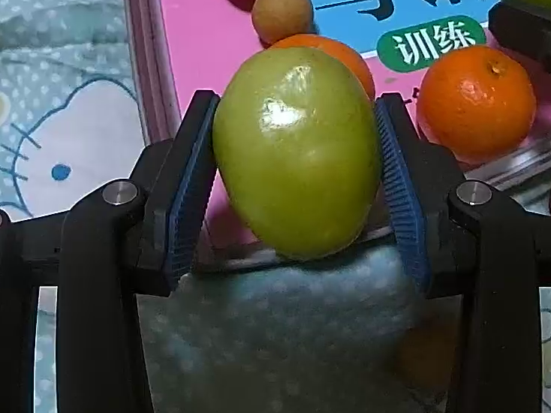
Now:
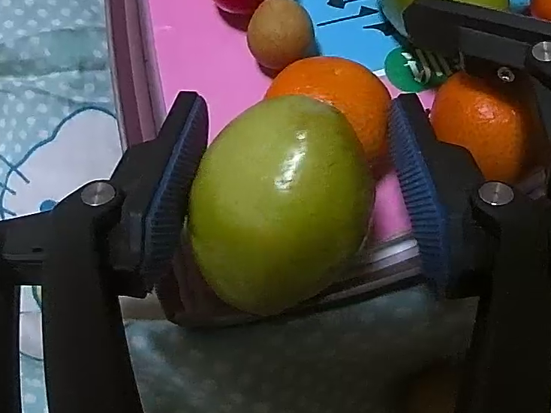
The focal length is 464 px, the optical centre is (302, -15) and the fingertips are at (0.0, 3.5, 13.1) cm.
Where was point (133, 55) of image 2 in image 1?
[145, 32]
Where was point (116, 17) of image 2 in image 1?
out of view
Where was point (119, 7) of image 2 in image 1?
out of view
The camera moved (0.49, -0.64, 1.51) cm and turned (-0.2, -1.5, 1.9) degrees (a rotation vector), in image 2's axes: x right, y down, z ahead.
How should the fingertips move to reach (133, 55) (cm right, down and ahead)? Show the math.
Same point in image 1: (145, 32)
Lens distortion: too large to triangulate
Depth ≈ 14.7 cm
Right of the camera ≈ -5.7 cm
Down from the camera ≈ 2.4 cm
From the fingertips = (right, down, depth) - fingertips = (-5.7, 2.4, 14.7) - (0.0, 3.5, 13.1) = (-5.7, -1.1, 1.6) cm
Is that point where the fingertips would close? no
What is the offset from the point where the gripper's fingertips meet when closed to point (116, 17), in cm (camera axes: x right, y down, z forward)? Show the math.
Same point in image 1: out of view, so can't triangulate
Depth ≈ 14.1 cm
Right of the camera ≈ -6.0 cm
Down from the camera ≈ 1.0 cm
From the fingertips = (right, down, depth) - fingertips = (-6.0, 1.0, 14.1) - (0.0, 3.5, 13.1) = (-6.0, -2.5, 1.0) cm
Is that point where the fingertips would close? no
